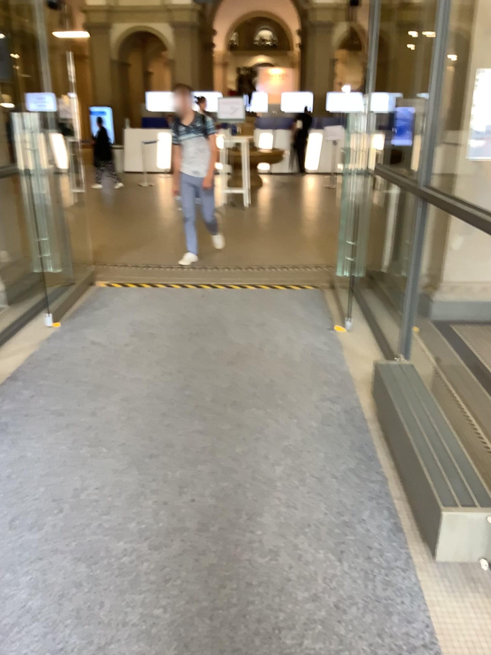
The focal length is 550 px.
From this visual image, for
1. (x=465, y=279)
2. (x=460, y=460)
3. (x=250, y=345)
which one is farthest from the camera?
(x=465, y=279)

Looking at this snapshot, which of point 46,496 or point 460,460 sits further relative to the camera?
point 46,496

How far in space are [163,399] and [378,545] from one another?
4.93ft

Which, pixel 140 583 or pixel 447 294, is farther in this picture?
pixel 447 294

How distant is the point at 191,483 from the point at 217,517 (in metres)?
0.25

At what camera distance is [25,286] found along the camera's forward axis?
15.3ft

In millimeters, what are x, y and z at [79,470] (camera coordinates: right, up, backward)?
(-761, -661, -2488)

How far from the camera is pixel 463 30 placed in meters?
3.76

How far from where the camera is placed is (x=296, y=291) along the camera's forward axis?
16.3 ft

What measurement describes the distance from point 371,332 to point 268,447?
5.55 ft

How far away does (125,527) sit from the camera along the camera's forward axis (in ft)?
7.05

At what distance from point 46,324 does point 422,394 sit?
2900 mm

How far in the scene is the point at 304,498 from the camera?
230cm

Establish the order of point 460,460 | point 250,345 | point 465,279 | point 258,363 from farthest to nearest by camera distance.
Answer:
point 465,279, point 250,345, point 258,363, point 460,460

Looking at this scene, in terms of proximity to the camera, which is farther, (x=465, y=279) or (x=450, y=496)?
(x=465, y=279)

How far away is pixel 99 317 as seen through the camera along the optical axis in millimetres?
4391

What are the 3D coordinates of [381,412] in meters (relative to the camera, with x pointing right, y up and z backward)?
(0.62, -0.40, -2.53)

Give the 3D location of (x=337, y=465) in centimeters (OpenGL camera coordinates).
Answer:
(42, -65, -252)

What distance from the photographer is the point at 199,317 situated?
4.39 m

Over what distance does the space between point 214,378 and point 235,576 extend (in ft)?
5.13

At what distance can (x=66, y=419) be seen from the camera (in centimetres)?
291

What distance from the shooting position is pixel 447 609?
178 cm

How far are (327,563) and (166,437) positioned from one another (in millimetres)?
1086
